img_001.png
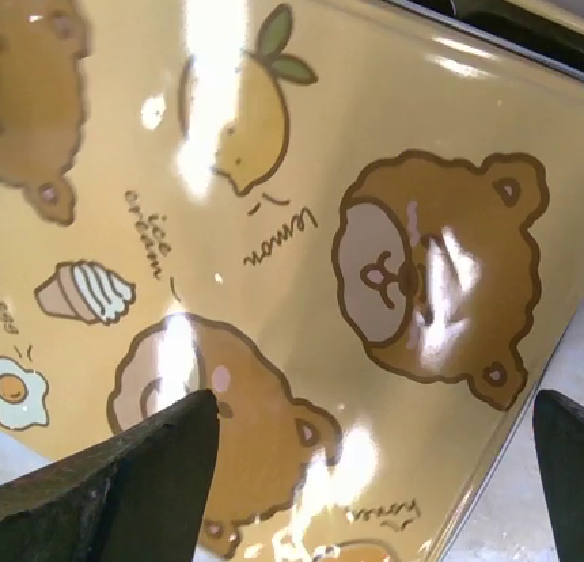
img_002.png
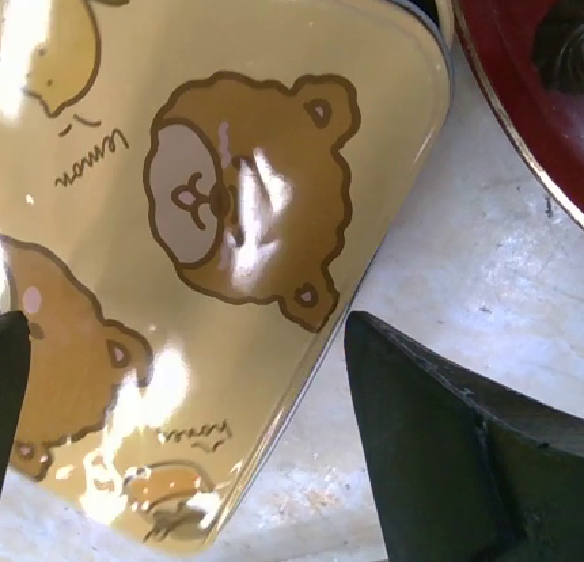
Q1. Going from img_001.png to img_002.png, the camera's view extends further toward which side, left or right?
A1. right

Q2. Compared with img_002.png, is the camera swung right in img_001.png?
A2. no

